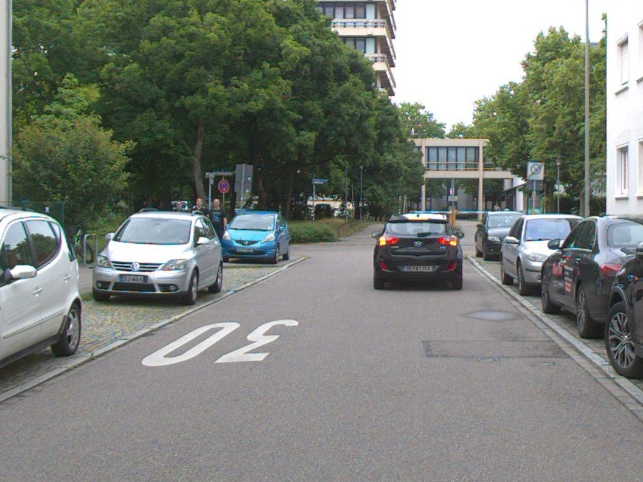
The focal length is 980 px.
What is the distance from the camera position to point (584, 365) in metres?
9.73

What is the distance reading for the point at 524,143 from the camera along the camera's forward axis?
70418mm

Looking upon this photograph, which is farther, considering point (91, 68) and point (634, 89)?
point (91, 68)

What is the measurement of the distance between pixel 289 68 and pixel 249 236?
20.8m

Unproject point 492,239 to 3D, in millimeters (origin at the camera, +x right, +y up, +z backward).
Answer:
(5075, 43, -28910)

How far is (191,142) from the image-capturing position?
181 ft

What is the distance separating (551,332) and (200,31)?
34882mm

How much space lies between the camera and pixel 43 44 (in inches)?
2165

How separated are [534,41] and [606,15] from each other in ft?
144

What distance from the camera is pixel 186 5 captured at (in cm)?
4947

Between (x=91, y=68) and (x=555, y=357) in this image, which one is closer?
(x=555, y=357)

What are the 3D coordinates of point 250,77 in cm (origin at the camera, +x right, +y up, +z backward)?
(-366, 811, -5146)

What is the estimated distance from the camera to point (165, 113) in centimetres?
4841

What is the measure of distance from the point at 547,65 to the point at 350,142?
2043 cm

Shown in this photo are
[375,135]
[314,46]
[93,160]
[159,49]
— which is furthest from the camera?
[375,135]

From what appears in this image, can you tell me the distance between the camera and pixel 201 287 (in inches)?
732

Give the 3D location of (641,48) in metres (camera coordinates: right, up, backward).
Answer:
(8.95, 5.14, -26.64)

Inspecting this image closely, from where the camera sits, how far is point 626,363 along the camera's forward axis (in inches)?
355

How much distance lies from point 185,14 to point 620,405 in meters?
44.5

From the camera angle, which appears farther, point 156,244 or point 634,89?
point 634,89

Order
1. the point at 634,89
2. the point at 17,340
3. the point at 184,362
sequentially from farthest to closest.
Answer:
the point at 634,89 > the point at 184,362 > the point at 17,340

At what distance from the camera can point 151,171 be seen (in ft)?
182

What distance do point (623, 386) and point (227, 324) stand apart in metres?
7.04
